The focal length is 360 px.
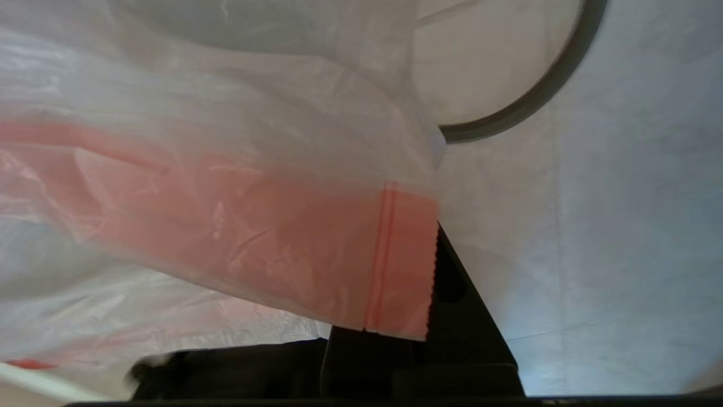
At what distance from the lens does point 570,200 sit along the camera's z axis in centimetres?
46.7

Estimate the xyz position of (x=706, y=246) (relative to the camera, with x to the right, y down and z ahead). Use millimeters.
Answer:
(480, 61, 503)

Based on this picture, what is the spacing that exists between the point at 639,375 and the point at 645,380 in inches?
0.82

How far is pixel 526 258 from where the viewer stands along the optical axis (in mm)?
527

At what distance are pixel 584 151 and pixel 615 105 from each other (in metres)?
0.058

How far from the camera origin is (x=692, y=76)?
0.365 m

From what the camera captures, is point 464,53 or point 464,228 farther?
point 464,228

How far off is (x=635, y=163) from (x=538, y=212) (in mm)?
121

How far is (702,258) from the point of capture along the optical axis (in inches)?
20.21

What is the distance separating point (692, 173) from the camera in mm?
438

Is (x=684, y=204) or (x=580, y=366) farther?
(x=580, y=366)

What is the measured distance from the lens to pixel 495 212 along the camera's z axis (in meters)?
0.481

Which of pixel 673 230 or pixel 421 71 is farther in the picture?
pixel 673 230

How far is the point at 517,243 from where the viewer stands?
513mm

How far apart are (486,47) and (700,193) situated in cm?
35.3

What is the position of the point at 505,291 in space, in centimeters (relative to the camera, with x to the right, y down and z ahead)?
(22.2, 13.7, 56.5)

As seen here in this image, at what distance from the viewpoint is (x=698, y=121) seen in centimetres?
39.5
